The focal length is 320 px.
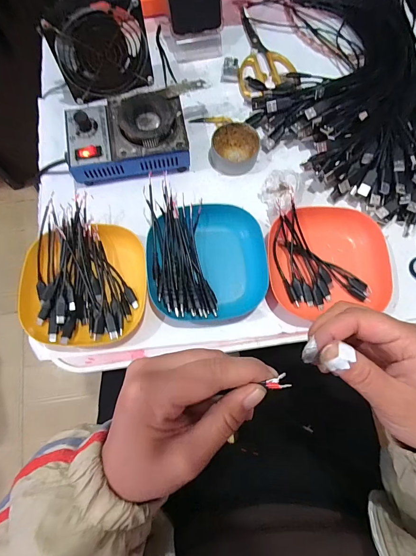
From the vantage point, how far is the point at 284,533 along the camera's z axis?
0.251 metres

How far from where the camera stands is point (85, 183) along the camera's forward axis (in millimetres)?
427

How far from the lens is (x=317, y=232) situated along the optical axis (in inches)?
15.99

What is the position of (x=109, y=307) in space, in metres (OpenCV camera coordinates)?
(-0.113, 0.033, 0.371)

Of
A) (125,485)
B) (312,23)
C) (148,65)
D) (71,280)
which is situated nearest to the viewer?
(125,485)

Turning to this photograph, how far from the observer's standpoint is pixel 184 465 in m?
0.180

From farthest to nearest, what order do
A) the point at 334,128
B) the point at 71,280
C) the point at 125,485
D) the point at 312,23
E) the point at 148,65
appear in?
the point at 312,23 > the point at 148,65 > the point at 334,128 > the point at 71,280 > the point at 125,485

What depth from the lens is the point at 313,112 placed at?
0.417 meters

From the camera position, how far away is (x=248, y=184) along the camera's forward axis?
437 mm

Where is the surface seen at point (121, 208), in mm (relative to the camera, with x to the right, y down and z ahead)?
(-113, -91, 425)

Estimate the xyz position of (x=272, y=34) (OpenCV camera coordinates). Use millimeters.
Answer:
(101, -380, 507)

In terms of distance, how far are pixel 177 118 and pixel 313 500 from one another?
47.7 cm

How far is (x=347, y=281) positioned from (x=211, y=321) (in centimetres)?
17.2

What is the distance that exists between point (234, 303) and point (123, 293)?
5.19 inches

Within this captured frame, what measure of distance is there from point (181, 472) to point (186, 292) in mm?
208

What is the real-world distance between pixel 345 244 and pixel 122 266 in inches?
10.92

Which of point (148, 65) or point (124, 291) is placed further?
point (148, 65)

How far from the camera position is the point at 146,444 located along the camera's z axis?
0.578 ft

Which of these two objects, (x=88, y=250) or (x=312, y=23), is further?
(x=312, y=23)

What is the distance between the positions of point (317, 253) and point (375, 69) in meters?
0.273

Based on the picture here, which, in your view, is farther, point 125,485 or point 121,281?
point 121,281

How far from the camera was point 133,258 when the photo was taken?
395 mm

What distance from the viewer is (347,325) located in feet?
0.715
